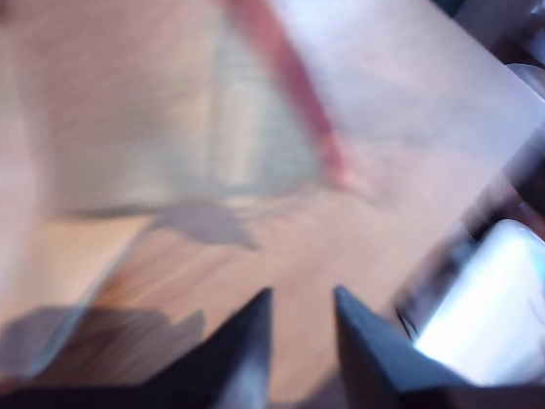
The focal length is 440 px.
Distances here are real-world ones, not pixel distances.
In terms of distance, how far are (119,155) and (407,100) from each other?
301 millimetres

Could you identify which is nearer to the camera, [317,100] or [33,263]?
[33,263]

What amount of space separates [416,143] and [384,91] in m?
0.07

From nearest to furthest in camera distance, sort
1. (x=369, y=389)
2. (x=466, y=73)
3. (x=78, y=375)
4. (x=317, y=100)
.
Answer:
(x=369, y=389) → (x=78, y=375) → (x=317, y=100) → (x=466, y=73)

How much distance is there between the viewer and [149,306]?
26.2 centimetres

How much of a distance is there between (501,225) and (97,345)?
13.86 inches

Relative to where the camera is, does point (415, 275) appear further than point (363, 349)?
Yes

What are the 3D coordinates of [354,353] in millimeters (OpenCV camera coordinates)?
(19, 35, 103)

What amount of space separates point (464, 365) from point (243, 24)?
363 mm

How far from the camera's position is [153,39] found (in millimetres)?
390

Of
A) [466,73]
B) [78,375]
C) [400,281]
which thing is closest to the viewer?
[78,375]

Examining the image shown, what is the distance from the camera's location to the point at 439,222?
378 mm

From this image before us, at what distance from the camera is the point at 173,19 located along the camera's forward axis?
41.3cm

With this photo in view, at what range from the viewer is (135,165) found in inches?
12.35

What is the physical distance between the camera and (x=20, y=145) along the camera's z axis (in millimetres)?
293

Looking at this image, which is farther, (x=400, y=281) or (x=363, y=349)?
(x=400, y=281)

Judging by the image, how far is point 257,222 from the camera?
31.9 centimetres

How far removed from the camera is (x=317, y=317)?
0.960 ft

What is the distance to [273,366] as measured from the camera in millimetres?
265

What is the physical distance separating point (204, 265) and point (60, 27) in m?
0.23

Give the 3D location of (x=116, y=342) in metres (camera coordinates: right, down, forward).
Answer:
(-0.086, 0.076, 0.246)

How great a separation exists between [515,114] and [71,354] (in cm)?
52.0

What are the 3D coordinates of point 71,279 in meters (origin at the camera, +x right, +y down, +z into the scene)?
(-0.115, 0.043, 0.257)
